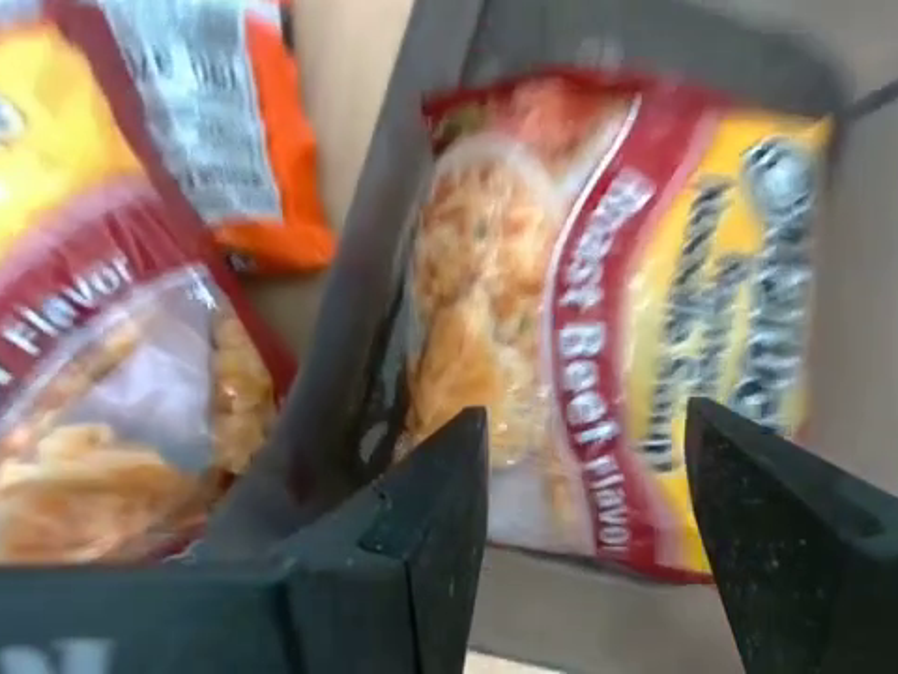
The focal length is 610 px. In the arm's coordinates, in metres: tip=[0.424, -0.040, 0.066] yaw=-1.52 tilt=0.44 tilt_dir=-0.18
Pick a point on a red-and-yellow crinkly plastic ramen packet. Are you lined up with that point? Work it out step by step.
Red-and-yellow crinkly plastic ramen packet: at (107, 375)
Spot straight below the gripper: (554, 422)
Error right in the picture: about -0.088 m
Error up in the picture: about 0.010 m
Picture right, in the arm's axes = (cos(yaw), sin(yaw)) = (cos(-1.52), sin(-1.52)) = (0.051, -0.999)
Picture up, in the arm's axes = (-sin(yaw), cos(yaw)) = (0.999, 0.051)
Move = error right * picture right + error up * picture up = -0.088 * (0.051, -0.999) + 0.010 * (0.999, 0.051) = (0.006, 0.088) m
Target = tip + move = (0.424, -0.040) + (0.006, 0.088) = (0.430, 0.048) m
Distance to move = sqrt(0.006^2 + 0.088^2) = 0.088 m
Lined up (within 0.02 m)? 0.088 >= 0.02, so no
